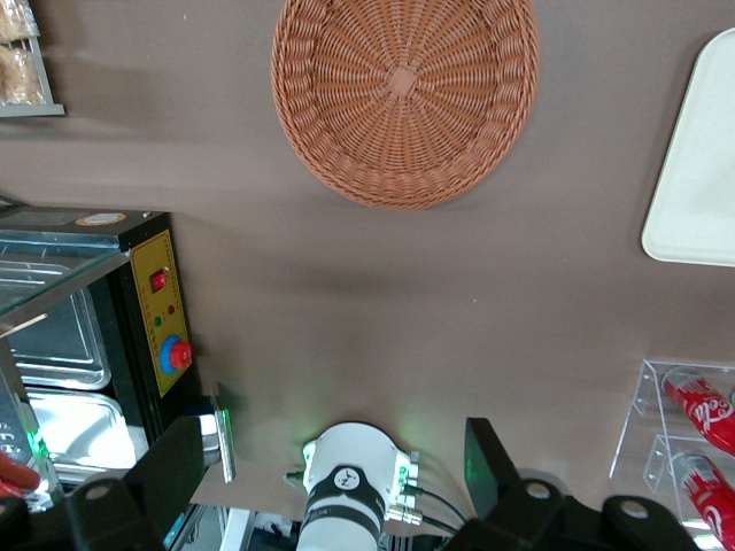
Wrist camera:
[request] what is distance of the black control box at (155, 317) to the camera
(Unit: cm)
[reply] Estimated at 64.9 cm.
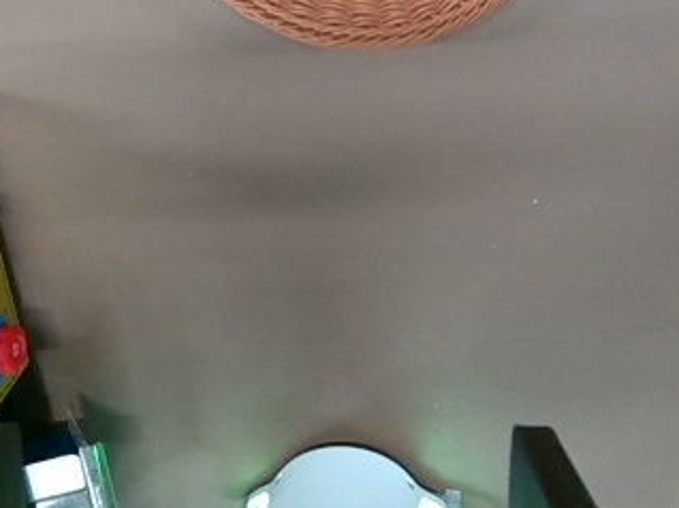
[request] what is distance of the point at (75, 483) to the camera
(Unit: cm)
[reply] Estimated at 76.3 cm.
